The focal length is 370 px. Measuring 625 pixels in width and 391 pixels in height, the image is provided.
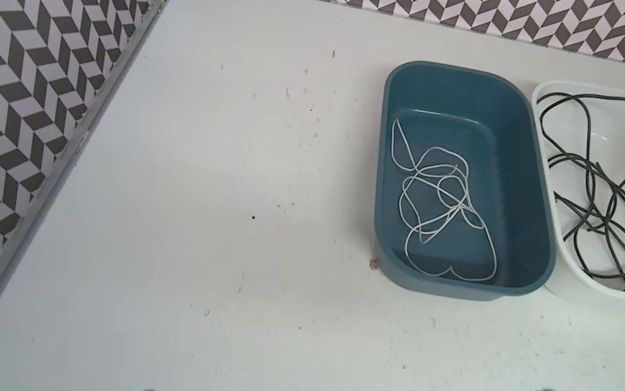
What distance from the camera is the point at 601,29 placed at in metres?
0.558

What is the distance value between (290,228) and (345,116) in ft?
0.539

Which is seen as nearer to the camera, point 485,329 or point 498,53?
point 485,329

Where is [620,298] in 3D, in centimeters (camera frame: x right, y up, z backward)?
(26.5, -8.1, -30.2)

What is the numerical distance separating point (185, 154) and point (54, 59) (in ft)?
0.566

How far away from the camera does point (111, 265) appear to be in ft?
1.201

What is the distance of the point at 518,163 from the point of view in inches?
15.15

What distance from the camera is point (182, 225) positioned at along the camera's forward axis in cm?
38.9

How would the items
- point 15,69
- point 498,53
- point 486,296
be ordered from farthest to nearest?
point 498,53, point 15,69, point 486,296

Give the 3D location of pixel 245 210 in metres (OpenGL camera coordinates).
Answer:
(-0.068, -0.016, -0.399)

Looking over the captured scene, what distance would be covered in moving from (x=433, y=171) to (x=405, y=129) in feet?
0.207

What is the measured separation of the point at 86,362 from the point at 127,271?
0.249ft

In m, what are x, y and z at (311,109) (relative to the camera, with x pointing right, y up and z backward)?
(0.004, 0.102, -0.475)

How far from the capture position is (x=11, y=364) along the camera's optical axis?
323 millimetres

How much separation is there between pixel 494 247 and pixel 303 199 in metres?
0.209

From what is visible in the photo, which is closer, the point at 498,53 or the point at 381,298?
the point at 381,298

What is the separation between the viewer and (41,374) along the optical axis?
319 mm

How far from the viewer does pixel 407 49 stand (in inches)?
21.42

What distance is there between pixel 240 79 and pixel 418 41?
0.901 feet

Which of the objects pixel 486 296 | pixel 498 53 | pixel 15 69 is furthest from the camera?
pixel 498 53

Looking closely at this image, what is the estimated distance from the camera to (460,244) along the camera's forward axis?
15.14 inches

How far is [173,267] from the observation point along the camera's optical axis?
36.6 centimetres
